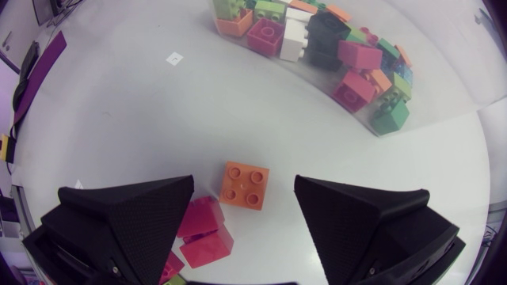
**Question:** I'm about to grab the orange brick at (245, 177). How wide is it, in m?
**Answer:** 0.030

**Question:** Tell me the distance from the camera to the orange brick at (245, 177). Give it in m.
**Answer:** 0.126

